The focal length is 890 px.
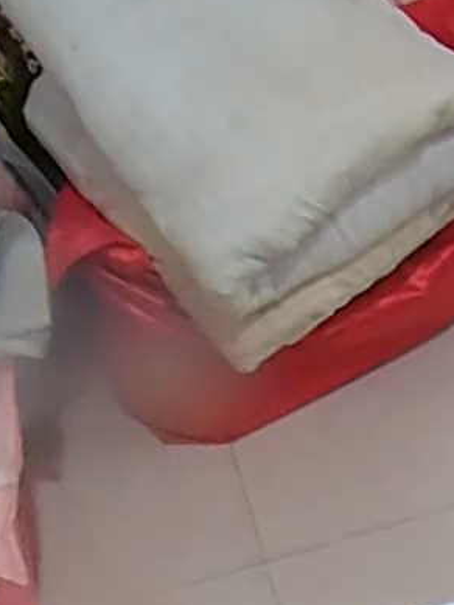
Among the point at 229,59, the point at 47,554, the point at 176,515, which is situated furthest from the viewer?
the point at 176,515

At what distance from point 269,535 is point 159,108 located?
2.029ft

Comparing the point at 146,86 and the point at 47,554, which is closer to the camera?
the point at 146,86

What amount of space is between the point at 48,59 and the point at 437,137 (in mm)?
422

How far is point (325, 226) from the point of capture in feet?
2.902

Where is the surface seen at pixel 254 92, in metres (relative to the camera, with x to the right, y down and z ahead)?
(0.027, -0.196, 0.854)

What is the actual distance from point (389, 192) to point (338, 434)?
466 millimetres

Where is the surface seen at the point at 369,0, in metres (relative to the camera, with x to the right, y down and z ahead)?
(0.165, -0.345, 1.046)

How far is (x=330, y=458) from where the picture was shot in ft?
4.103

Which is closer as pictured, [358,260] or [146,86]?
[146,86]

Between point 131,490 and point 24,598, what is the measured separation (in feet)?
0.858

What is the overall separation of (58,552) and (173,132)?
592 mm

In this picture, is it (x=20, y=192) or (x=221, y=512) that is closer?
(x=20, y=192)

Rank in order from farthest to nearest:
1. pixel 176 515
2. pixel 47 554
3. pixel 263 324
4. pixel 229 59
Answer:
pixel 176 515 > pixel 47 554 > pixel 263 324 > pixel 229 59

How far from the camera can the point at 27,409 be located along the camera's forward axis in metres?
1.257

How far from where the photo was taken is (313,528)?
1.224 metres

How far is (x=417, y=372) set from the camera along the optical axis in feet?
4.205

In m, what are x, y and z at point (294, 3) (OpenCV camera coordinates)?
(0.071, -0.307, 0.946)

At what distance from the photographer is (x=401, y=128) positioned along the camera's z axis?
882 mm

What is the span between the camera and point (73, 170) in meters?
1.098

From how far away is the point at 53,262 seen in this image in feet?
3.382

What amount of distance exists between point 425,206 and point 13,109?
0.628 meters

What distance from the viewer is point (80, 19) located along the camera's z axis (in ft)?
2.987
